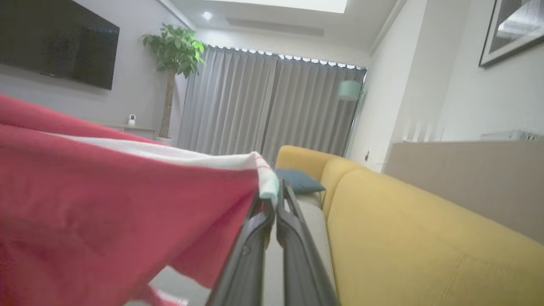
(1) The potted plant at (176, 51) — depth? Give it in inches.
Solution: 114.5 inches.
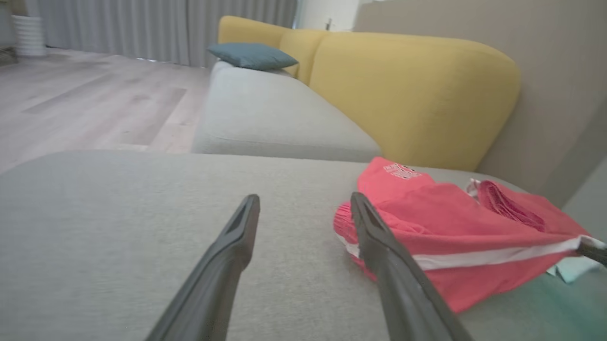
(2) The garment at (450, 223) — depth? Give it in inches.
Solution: 10.2 inches.
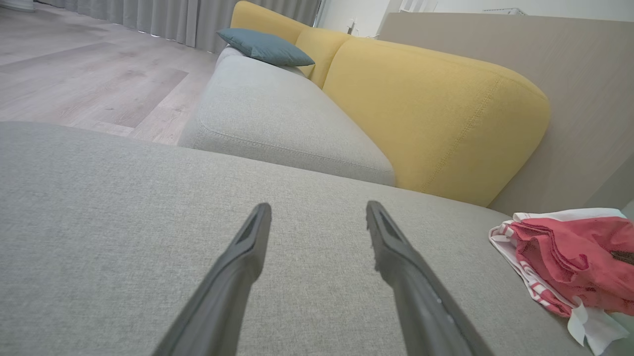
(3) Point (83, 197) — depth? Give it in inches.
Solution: 8.1 inches.
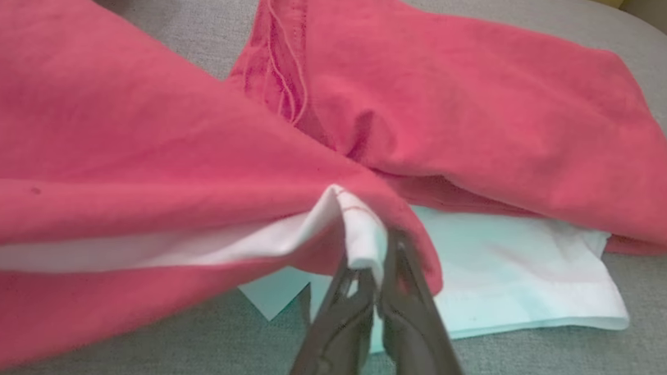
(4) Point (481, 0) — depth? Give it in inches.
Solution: 12.6 inches.
